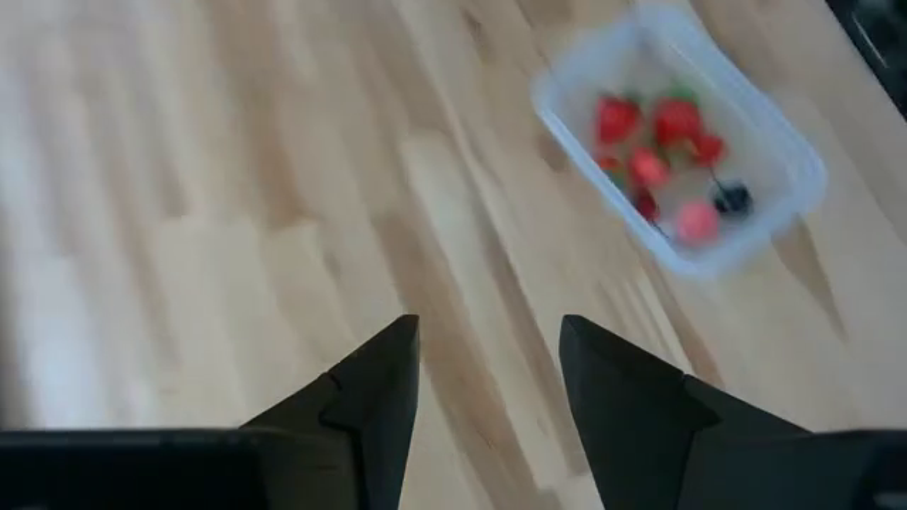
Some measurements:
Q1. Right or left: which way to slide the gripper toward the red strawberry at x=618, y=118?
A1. Right, as far as I can tell.

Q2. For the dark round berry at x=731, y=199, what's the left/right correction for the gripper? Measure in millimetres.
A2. 188 millimetres to the right.

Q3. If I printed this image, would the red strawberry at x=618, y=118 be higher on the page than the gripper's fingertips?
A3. Yes.

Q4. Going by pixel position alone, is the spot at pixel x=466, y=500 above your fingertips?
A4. No.

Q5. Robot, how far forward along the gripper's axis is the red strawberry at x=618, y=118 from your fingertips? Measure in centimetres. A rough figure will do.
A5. 25 centimetres in the pointing direction.

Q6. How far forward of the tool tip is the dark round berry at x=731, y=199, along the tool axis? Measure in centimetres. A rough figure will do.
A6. Approx. 23 centimetres.

